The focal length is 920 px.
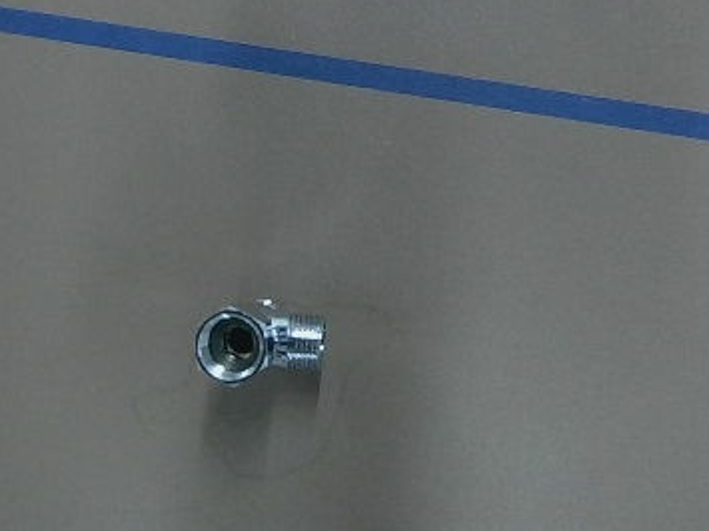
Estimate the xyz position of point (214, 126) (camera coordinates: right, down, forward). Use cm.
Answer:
(-5.6, -5.5, 36.4)

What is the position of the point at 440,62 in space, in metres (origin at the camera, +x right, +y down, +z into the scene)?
(0.034, -0.079, 0.355)

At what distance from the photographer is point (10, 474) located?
14.91 inches

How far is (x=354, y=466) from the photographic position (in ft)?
1.208

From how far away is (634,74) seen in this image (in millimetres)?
350

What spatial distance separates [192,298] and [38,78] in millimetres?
109

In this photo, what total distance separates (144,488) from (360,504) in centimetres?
8.6

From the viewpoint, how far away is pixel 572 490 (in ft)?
1.188

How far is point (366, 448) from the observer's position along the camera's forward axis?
1.205 feet

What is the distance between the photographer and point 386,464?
367 mm

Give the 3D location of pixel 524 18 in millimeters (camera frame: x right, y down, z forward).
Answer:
(66, -96, 352)

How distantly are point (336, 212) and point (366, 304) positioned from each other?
3.8 centimetres

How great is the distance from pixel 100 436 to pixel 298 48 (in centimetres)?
17.4

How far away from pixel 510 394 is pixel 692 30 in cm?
15.6

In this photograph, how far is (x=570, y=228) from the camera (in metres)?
0.356

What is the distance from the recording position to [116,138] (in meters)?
0.367

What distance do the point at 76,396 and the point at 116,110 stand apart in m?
0.116

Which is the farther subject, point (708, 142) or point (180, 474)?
point (180, 474)

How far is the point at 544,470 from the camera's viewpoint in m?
0.363
